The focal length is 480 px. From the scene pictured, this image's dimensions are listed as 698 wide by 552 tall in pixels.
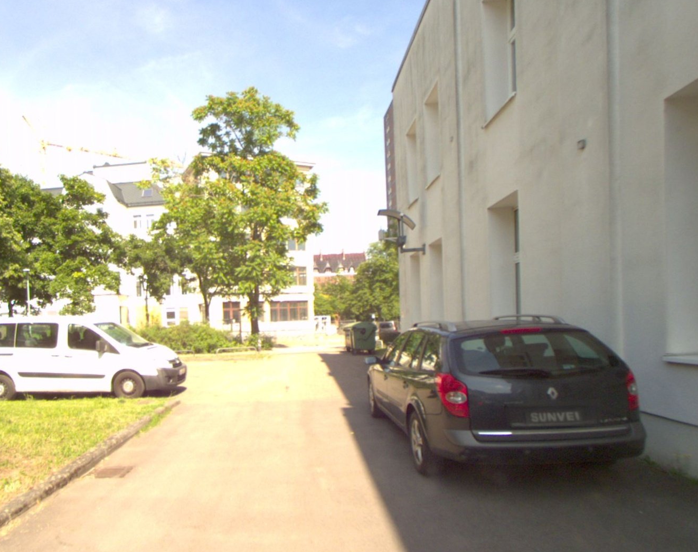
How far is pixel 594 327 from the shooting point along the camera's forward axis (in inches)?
226

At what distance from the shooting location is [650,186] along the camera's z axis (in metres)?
5.17

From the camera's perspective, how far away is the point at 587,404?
13.5 feet

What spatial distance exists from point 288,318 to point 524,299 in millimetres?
57485

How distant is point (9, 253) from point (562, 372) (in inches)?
968

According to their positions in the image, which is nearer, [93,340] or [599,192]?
[599,192]

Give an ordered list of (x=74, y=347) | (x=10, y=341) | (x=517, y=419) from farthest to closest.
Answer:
(x=10, y=341)
(x=74, y=347)
(x=517, y=419)

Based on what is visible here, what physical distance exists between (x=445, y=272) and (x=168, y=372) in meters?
6.40

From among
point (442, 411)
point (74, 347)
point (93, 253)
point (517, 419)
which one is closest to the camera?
point (517, 419)

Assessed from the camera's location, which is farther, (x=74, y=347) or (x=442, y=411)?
(x=74, y=347)

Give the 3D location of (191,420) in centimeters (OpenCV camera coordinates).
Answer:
(-278, 253, 789)

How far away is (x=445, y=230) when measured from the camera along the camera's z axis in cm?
1095

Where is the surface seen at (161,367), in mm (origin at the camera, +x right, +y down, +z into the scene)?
(-4022, 1925, 9564)

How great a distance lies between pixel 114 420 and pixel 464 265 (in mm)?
7020

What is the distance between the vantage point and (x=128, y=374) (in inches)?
361

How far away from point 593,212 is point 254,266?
66.2 feet

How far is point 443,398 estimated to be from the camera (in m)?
4.17

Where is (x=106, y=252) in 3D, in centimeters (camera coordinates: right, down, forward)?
(-1335, -144, 2455)

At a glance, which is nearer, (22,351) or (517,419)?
(517,419)

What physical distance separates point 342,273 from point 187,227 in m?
46.3

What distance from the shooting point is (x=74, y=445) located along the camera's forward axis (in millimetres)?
5540

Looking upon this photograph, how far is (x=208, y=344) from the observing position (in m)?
24.9

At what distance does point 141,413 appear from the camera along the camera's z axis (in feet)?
25.1
